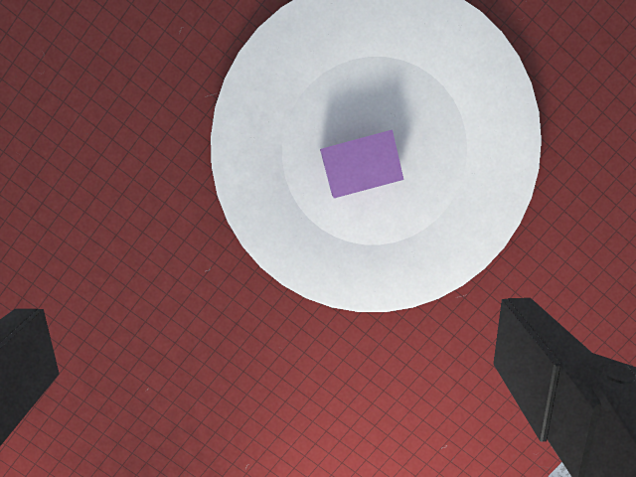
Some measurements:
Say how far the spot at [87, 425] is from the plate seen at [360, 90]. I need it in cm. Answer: About 37.4 centimetres
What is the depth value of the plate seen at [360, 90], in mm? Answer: About 375 millimetres
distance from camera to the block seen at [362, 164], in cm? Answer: About 35.4 centimetres
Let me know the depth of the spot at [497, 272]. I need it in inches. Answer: About 16.0 inches
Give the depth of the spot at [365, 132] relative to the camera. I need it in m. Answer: About 0.381 metres
